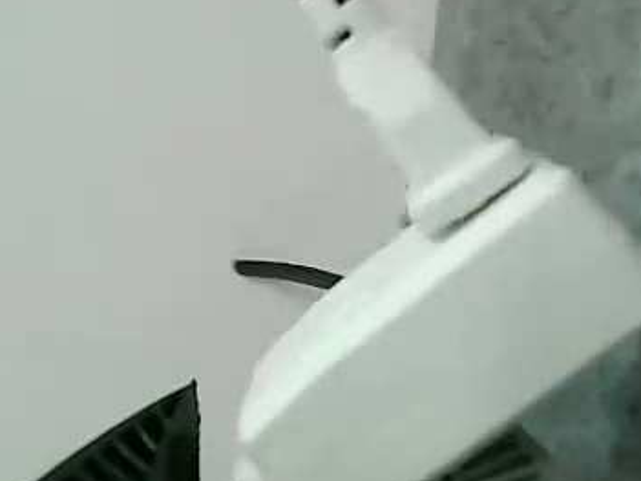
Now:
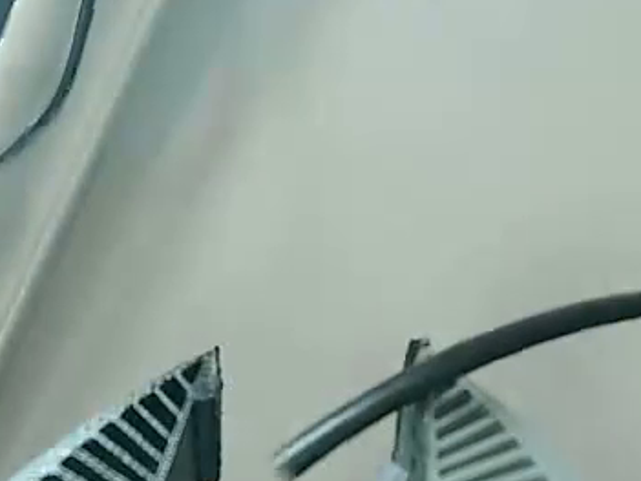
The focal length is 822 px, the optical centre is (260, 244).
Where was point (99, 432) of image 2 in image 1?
on the gripper
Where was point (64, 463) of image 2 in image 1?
on the gripper
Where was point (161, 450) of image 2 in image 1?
on the gripper
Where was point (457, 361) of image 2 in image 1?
on the gripper
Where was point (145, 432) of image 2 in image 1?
on the gripper
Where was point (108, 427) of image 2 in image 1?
on the gripper
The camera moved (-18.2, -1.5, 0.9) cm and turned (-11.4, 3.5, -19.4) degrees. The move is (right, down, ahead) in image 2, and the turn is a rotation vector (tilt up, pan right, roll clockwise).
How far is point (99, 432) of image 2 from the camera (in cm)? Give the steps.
Match in image 1: it moves with the camera, so can't triangulate
Depth ~ 10.4 cm
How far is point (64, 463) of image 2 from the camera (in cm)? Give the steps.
Match in image 1: it moves with the camera, so can't triangulate
Depth ~ 9.7 cm
